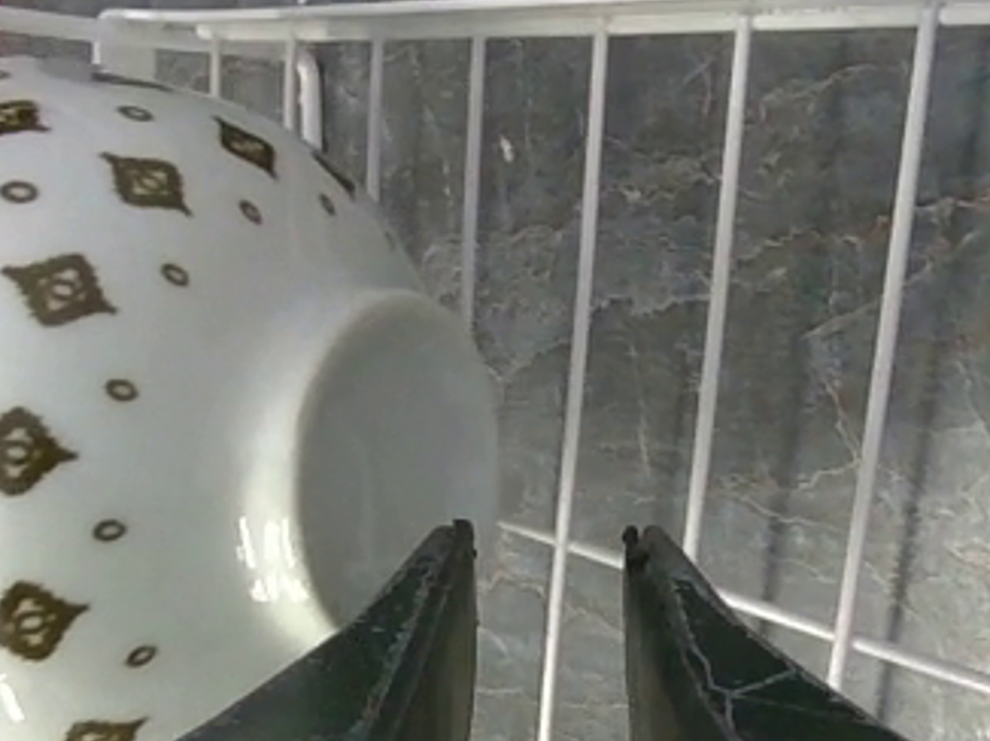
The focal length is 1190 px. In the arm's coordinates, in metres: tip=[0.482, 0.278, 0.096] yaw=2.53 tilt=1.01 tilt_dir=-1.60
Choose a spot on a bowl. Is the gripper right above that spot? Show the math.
Bowl: pixel (80, 399)
Going straight down, the gripper lands at: (850, 490)
Offset right in the picture ≈ -0.022 m
Offset up in the picture ≈ 0.023 m
Picture right, in the arm's axes = (cos(yaw), sin(yaw)) = (cos(2.53), sin(2.53)) = (-0.819, 0.574)
Picture up, in the arm's axes = (-sin(yaw), cos(yaw)) = (-0.574, -0.819)
Move = offset right × picture right + offset up × picture up = -0.022 × (-0.819, 0.574) + 0.023 × (-0.574, -0.819) = (0.005, -0.031) m
Target = tip + move = (0.482, 0.278) + (0.005, -0.031) = (0.487, 0.247) m
Length of the move = √(0.005² + (-0.031)²) = 0.031 m
Lined up (within 0.02 m)? 0.031 ≥ 0.02, so no
